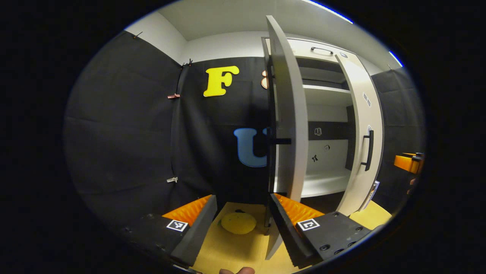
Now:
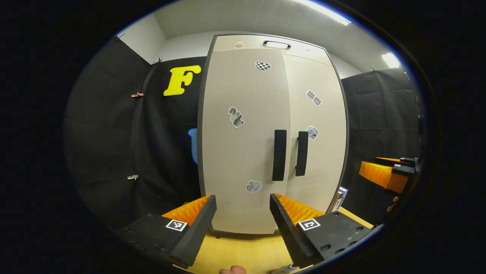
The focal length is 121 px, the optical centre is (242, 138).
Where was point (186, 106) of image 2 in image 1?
[231, 106]
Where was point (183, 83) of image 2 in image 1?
[223, 83]
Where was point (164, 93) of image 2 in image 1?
[204, 94]
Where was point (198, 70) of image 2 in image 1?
[236, 71]
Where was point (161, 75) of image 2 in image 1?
[197, 76]
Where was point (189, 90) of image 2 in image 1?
[230, 91]
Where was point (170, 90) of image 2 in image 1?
[210, 91]
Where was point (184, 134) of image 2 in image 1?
[230, 135]
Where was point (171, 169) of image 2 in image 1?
[214, 170]
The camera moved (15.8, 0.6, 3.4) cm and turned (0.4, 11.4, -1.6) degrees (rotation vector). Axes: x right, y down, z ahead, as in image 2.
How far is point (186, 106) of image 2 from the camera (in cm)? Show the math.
Match in image 1: (231, 106)
Lens distortion: too large to triangulate
Estimated depth ≈ 79.2 cm
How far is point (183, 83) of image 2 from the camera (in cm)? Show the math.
Match in image 1: (223, 83)
Lens distortion: too large to triangulate
Estimated depth ≈ 77.5 cm
